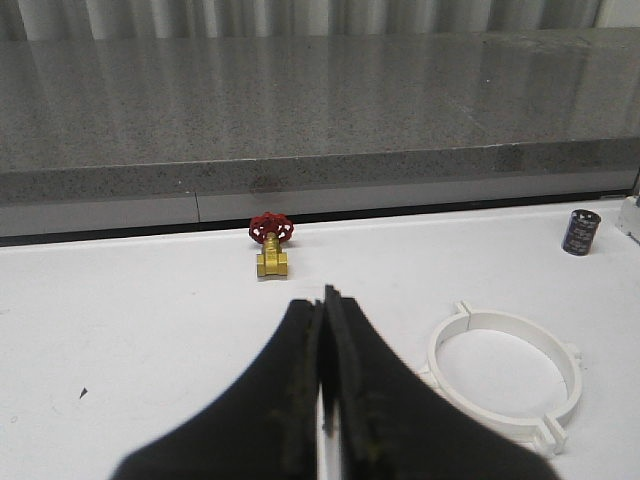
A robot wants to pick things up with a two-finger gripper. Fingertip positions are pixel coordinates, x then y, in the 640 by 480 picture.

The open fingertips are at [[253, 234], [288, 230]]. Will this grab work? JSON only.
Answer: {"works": false, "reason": "slips"}

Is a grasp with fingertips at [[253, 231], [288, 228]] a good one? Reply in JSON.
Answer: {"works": false, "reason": "slips"}

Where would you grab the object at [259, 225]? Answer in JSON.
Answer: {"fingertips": [[253, 253], [290, 251]]}

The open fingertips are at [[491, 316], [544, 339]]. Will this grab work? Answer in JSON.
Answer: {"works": false, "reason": "too_narrow"}

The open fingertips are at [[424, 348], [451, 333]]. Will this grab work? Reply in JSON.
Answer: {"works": false, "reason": "too_narrow"}

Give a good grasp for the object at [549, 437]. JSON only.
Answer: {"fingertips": [[548, 394], [590, 415]]}

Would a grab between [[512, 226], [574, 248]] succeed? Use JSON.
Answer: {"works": false, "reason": "slips"}

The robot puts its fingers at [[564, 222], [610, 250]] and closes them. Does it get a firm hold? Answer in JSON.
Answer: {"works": true}

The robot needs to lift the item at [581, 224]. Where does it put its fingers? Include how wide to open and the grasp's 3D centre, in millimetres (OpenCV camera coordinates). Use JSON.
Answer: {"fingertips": [[547, 227], [612, 249]], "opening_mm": 69, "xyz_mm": [292, 23, 560]}

